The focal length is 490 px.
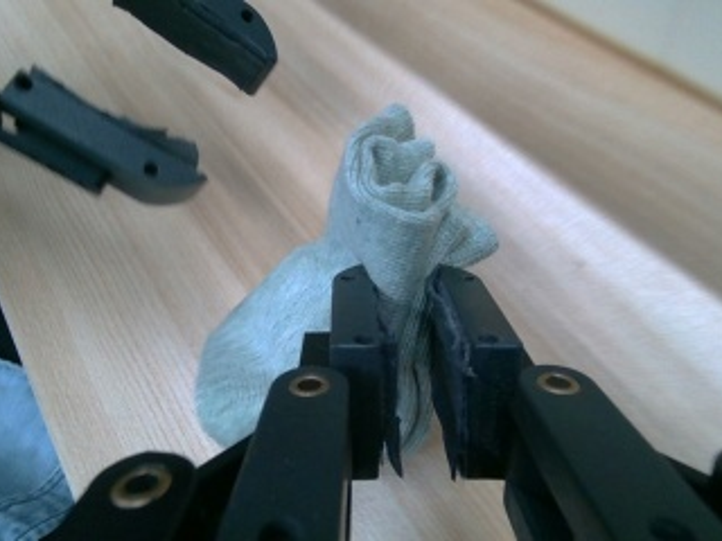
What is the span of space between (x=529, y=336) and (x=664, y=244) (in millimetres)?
42

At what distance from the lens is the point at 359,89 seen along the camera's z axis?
17.2 centimetres

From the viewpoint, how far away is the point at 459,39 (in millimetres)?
167

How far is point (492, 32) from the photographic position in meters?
0.16

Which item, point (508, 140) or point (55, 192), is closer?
point (508, 140)

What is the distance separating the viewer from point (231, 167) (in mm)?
177

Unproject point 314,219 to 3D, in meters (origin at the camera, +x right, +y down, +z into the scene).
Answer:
(-0.015, -0.016, 0.159)

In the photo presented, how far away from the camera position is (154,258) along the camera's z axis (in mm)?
173

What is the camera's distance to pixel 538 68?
0.507 ft

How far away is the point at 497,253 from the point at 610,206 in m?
0.03

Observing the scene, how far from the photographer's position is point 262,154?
175 millimetres

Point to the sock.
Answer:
[395,208]

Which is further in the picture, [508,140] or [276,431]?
[508,140]

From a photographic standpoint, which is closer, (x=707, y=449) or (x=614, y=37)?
(x=707, y=449)

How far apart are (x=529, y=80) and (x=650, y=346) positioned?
0.09 metres

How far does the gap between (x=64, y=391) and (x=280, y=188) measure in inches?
3.98

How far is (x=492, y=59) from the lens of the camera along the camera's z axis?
16.0cm

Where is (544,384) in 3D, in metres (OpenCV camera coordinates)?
(0.025, 0.015, 0.066)
